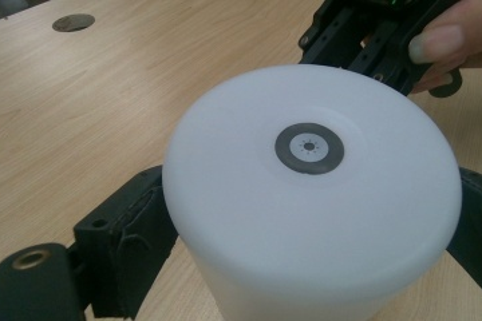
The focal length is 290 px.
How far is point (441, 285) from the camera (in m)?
0.175
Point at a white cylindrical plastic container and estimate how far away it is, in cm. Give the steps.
Position in the image: (312, 185)
Opposite edges: (165, 193), (459, 193)
Size in the image = 459 - 165 = 294 px
Actual size: about 6.5 cm
Depth = focal length * actual size / size in the image = 290 * 6.5 / 294 = 6.4 cm
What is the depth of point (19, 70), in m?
0.300
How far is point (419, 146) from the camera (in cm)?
7.1
